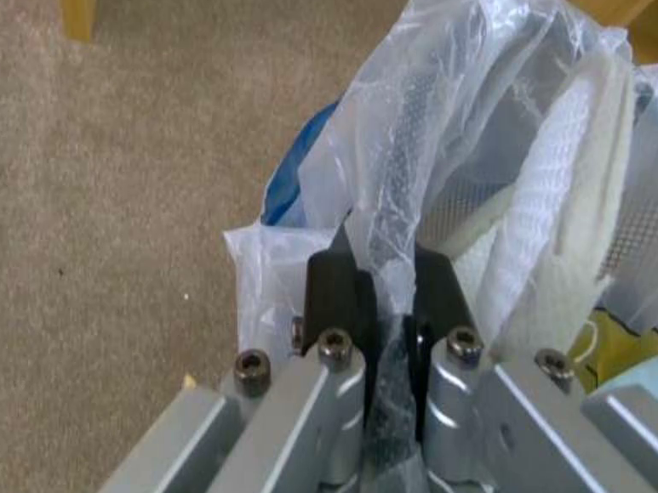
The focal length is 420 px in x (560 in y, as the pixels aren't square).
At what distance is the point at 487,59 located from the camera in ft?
0.446

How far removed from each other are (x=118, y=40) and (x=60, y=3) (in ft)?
0.208

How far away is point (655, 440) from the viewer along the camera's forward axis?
7.1cm

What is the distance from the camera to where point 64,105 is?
0.443 metres

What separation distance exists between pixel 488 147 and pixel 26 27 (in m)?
0.507

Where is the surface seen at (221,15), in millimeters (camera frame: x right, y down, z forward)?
(-141, -229, 550)

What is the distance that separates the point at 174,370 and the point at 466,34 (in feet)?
1.190

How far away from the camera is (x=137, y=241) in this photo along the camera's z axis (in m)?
0.427

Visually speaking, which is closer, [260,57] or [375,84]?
[375,84]

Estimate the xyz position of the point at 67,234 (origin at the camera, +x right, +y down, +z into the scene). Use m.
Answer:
(-0.256, -0.009, 0.408)

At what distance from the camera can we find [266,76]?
0.546 metres

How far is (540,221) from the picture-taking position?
12.5cm

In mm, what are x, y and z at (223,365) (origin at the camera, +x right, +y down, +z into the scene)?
(-106, 91, 420)

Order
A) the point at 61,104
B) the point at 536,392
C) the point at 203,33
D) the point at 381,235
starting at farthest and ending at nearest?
1. the point at 203,33
2. the point at 61,104
3. the point at 381,235
4. the point at 536,392

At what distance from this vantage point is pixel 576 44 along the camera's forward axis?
0.146 metres

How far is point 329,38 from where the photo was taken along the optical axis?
1.988ft

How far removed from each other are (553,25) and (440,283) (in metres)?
0.085

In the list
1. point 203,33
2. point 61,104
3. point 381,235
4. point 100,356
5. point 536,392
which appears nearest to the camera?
point 536,392

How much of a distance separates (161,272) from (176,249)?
24 millimetres

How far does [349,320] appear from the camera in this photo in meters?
0.102

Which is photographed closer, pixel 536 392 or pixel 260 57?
pixel 536 392

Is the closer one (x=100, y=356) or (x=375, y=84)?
(x=375, y=84)

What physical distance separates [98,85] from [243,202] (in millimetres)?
186
